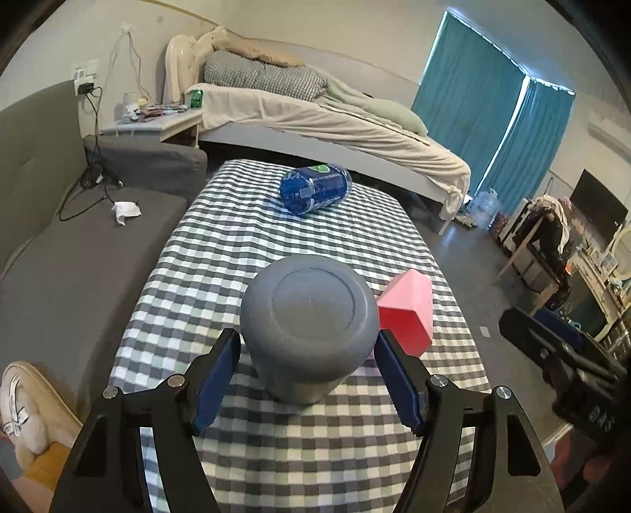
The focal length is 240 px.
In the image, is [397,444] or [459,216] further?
[459,216]

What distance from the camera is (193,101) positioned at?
955 millimetres

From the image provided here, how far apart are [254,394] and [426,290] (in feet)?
0.607

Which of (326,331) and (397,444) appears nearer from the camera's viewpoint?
(326,331)

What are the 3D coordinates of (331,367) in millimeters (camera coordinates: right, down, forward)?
(10, 40, 92)

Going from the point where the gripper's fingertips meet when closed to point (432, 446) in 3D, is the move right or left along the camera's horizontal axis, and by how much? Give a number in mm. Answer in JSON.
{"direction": "right", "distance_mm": 34}

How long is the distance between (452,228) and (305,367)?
7.417 feet

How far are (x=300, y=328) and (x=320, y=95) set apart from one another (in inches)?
72.24

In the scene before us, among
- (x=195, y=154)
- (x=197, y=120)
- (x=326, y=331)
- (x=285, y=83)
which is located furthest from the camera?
(x=285, y=83)

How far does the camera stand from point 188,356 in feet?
0.548

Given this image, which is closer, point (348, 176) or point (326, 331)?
point (326, 331)

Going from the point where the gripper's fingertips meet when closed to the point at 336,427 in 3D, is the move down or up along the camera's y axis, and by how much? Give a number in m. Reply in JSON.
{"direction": "down", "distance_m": 0.086}

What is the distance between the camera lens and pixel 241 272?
24.7 centimetres

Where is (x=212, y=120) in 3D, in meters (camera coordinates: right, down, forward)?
(-0.542, -0.860, 1.131)

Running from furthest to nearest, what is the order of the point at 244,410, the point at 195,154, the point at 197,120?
the point at 197,120, the point at 195,154, the point at 244,410

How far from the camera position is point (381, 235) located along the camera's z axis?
1.249ft

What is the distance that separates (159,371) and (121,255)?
1.486 ft

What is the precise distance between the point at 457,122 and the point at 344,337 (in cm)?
347.5

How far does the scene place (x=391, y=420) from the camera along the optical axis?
0.168 metres

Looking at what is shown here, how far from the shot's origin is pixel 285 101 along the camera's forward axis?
1135 millimetres

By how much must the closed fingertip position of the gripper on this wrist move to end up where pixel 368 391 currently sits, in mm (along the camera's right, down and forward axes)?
(53, 69, 55)

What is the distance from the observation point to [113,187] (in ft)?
1.986

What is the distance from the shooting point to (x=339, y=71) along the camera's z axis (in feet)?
6.534

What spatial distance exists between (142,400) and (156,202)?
0.721m

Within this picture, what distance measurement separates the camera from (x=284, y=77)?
115.5cm

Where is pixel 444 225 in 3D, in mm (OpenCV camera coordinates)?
(1036, -338, 1593)

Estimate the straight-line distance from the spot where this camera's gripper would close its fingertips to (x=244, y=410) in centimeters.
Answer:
8.3
